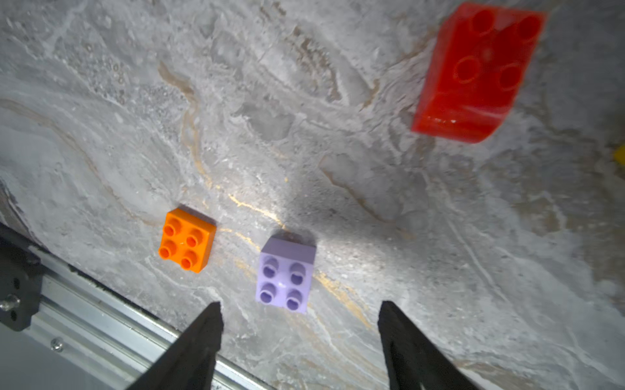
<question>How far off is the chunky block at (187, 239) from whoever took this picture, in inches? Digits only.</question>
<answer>5.6</answer>
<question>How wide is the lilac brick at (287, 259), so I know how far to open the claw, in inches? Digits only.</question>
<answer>1.2</answer>
